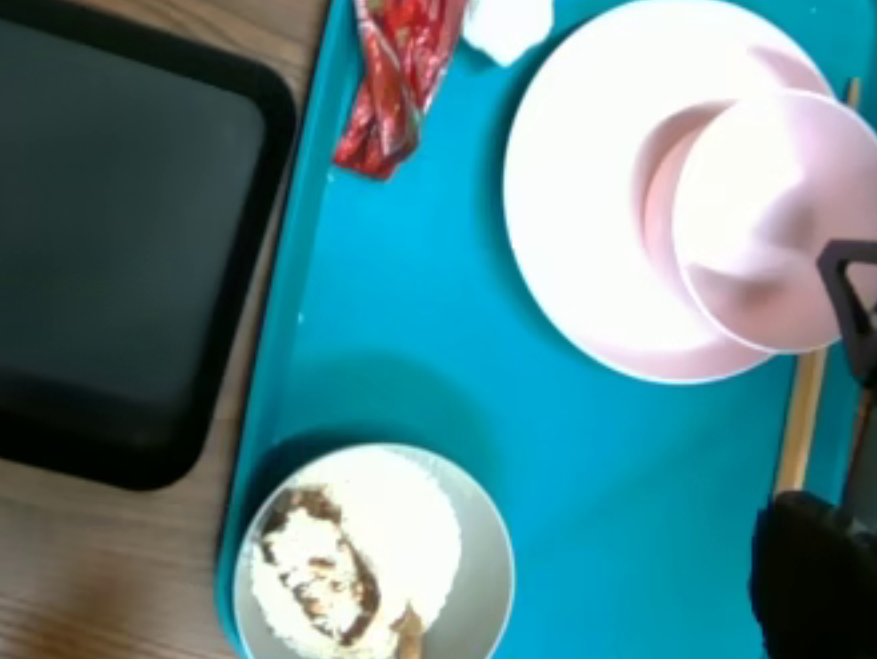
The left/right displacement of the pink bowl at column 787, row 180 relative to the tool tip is 22 cm to the right.
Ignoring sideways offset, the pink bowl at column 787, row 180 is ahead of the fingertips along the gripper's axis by 33 cm.
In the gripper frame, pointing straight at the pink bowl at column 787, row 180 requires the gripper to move down.
